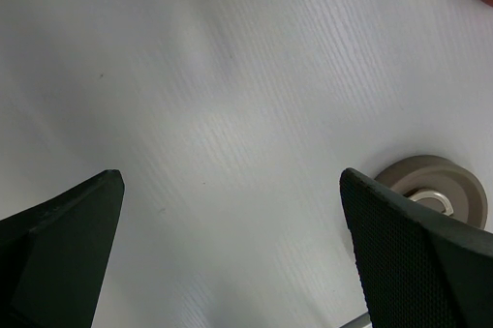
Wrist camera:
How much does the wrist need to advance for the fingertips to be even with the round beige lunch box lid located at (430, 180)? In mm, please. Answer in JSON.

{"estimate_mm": 84}

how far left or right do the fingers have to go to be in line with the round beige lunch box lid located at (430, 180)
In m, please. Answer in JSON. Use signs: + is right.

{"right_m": 0.163}

